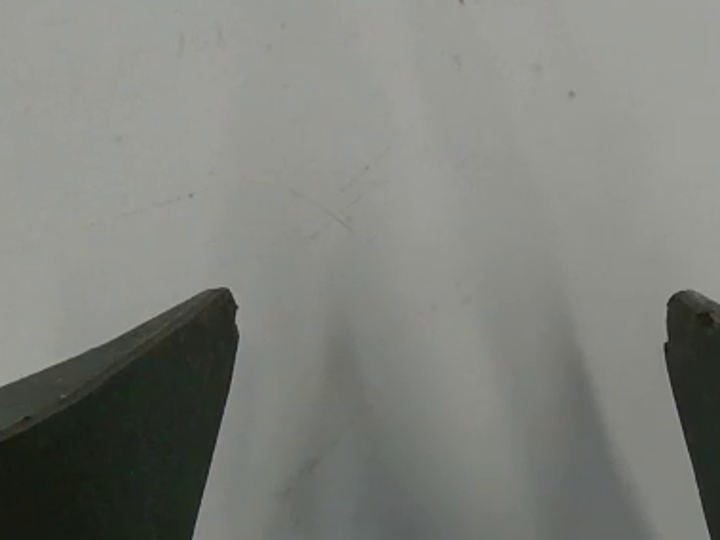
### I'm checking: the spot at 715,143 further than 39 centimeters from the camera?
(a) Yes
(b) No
(b)

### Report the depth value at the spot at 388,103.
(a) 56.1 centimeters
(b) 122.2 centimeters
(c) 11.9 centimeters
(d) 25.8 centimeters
(d)

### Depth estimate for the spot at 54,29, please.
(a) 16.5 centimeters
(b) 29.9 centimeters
(b)

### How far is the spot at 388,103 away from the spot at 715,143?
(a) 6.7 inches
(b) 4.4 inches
(b)

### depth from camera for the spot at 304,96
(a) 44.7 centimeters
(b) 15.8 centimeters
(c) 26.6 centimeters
(c)

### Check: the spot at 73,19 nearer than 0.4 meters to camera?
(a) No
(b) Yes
(b)

